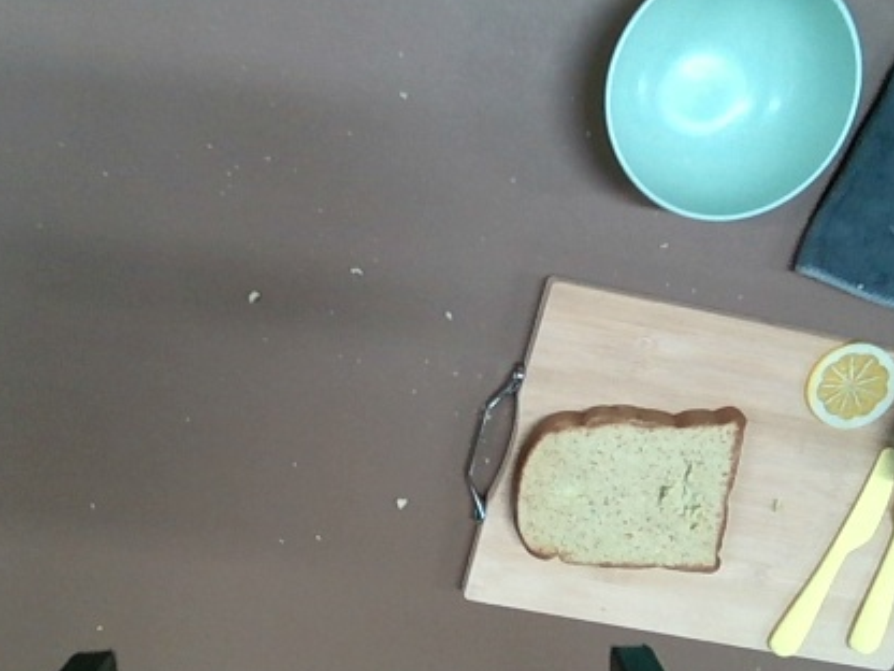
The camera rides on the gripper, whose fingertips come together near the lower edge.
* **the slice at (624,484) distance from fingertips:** 15.5 inches.
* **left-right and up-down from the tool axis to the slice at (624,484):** Right 5.6 inches and down 2.5 inches.
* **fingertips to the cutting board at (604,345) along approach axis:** 14.0 inches.
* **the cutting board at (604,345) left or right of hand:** Right.
